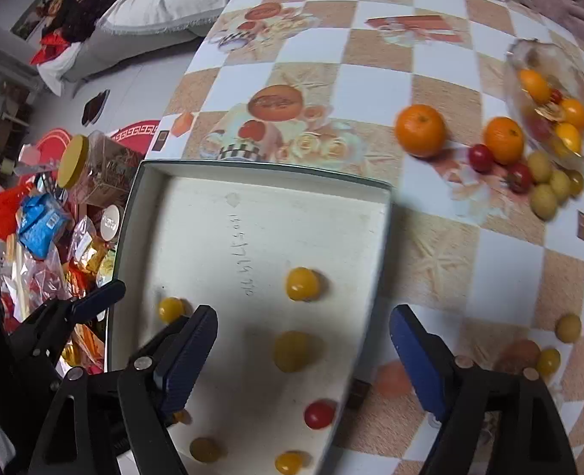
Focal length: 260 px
[request] Could you estimate how far the spot at pixel (305, 420) is from the camera?
Options: 153 mm | 99 mm
[reply] 153 mm
[request] Checking: how far is the spot at pixel (264, 343) from my camera right now?
Options: 181 mm | 570 mm | 321 mm
[reply] 181 mm
[request] Of the spot at pixel (242, 140) and the spot at pixel (113, 258), which lies nearer to the camera?
Options: the spot at pixel (113, 258) | the spot at pixel (242, 140)
[reply] the spot at pixel (242, 140)
[request] closer to camera: the spot at pixel (195, 366) or the spot at pixel (238, 455)?
Options: the spot at pixel (238, 455) | the spot at pixel (195, 366)
[reply] the spot at pixel (195, 366)
[request] camera to the spot at pixel (197, 358) distance pls
Options: 89 mm | 49 mm
[reply] 89 mm
[request] From the spot at pixel (238, 455), how far is the spot at pixel (113, 258)?
Options: 2397 mm | 404 mm | 1324 mm | 731 mm
[reply] 404 mm
[request] Between the spot at pixel (264, 343) and the spot at pixel (197, 358), what's the distance?
Options: 24 mm | 48 mm | 199 mm | 98 mm
[reply] 98 mm
